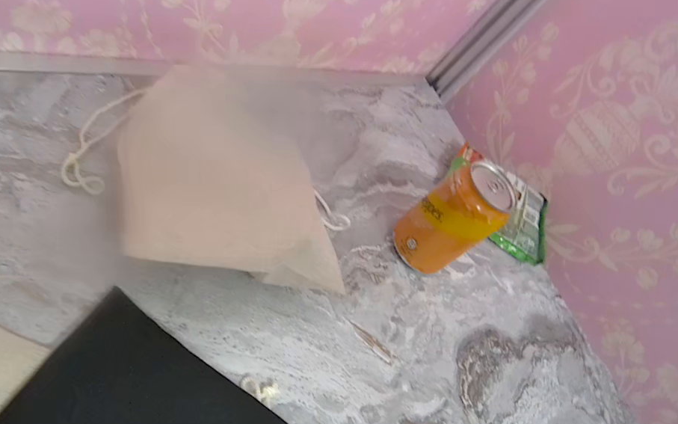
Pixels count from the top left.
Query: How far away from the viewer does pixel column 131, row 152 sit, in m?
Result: 0.380 m.
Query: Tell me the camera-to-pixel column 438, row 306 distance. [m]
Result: 0.557 m.
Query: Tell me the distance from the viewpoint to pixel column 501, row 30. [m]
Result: 0.771 m.
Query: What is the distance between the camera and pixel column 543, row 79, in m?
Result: 0.759 m.
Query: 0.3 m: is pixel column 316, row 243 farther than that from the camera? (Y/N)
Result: Y.
